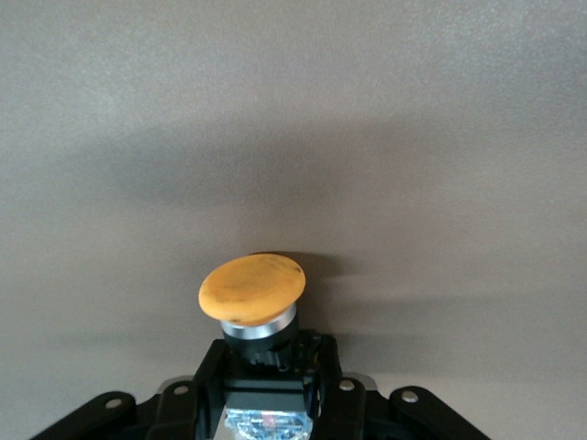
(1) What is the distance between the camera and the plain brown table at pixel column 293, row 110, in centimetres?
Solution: That's 12.2 centimetres.
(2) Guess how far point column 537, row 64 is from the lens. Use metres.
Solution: Close to 0.103 metres.
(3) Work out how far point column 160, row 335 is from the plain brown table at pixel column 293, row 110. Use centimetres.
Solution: 12.4 centimetres
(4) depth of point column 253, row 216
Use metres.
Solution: Close to 0.139 metres.
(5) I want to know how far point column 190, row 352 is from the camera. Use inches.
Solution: The depth is 6.8 inches.
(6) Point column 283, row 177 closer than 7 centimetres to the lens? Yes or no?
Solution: No.
